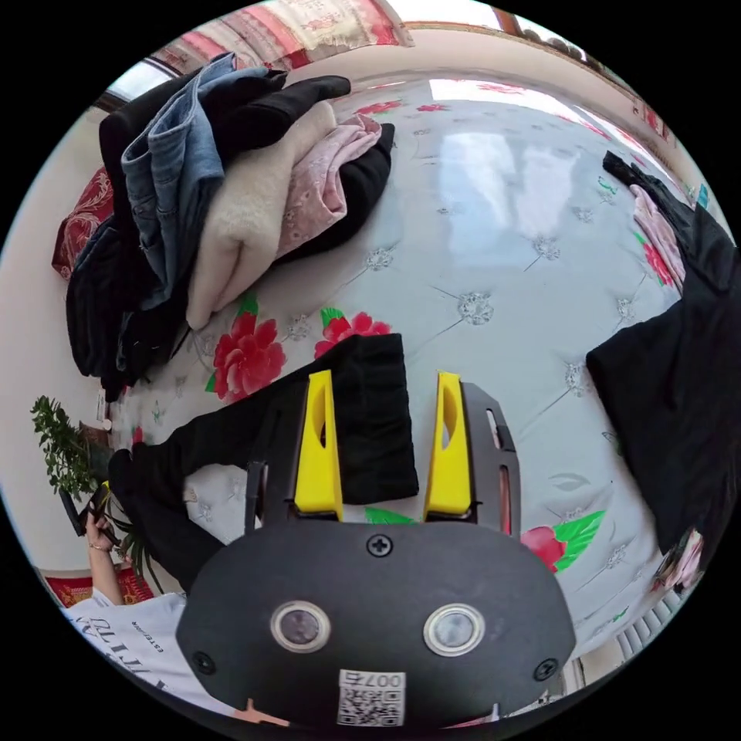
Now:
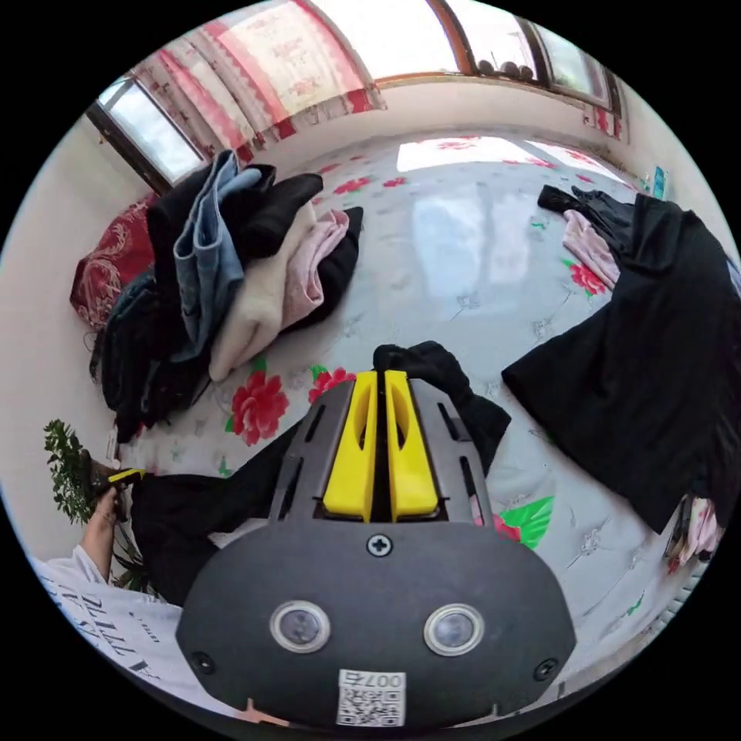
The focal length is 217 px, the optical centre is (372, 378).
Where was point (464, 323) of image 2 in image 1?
[539, 276]
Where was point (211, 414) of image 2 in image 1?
[191, 370]
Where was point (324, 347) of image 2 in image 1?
[341, 283]
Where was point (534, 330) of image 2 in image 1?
[617, 307]
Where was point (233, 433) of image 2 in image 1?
[216, 394]
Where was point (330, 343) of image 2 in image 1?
[350, 278]
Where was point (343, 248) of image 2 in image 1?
[372, 158]
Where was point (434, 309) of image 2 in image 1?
[499, 248]
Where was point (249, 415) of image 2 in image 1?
[235, 373]
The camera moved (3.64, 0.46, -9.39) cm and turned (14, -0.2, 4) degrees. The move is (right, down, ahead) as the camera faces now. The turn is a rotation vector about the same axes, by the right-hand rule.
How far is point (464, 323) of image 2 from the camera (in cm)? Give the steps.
Same point in image 1: (539, 276)
Lens distortion: too large to triangulate
Depth: about 28.1 cm
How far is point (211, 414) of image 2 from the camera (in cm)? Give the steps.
Same point in image 1: (191, 370)
Lens distortion: too large to triangulate
Depth: about 39.1 cm
